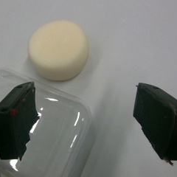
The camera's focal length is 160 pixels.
the round white soap bar near 58,49 breadth:
0.06 m
